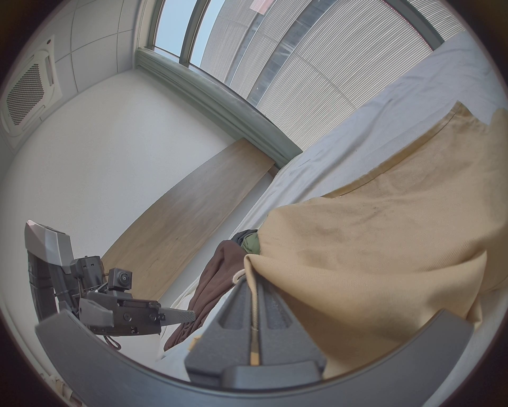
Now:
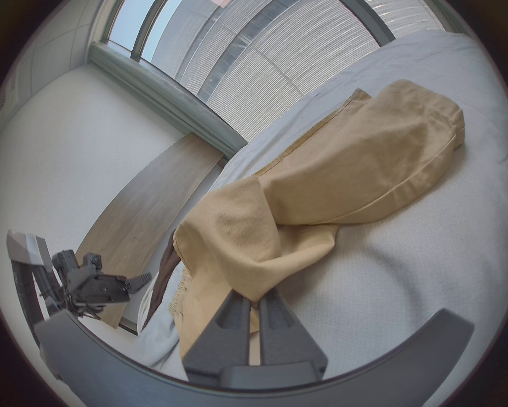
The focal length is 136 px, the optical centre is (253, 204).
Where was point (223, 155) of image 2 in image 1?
[275, 162]
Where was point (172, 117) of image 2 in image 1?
[224, 122]
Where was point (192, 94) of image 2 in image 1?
[244, 99]
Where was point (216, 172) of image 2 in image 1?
[267, 181]
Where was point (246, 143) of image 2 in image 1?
[300, 151]
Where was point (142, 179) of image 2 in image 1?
[191, 181]
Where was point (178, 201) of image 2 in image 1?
[225, 207]
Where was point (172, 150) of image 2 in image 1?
[223, 154]
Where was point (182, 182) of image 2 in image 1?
[231, 188]
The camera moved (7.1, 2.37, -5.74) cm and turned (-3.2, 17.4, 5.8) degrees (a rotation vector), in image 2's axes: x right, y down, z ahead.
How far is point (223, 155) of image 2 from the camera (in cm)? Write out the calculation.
Same point in image 1: (275, 162)
Lens distortion: small
Corrected for the turn = (275, 162) rotated by (3.2, -17.4, -5.8) degrees = (229, 153)
Disparity in x = 229 - 223 = 6 px, too small to triangulate
Depth by eye: about 124.7 cm
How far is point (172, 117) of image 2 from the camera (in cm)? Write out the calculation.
Same point in image 1: (224, 122)
Lens distortion: too large to triangulate
Depth by eye: about 102.1 cm
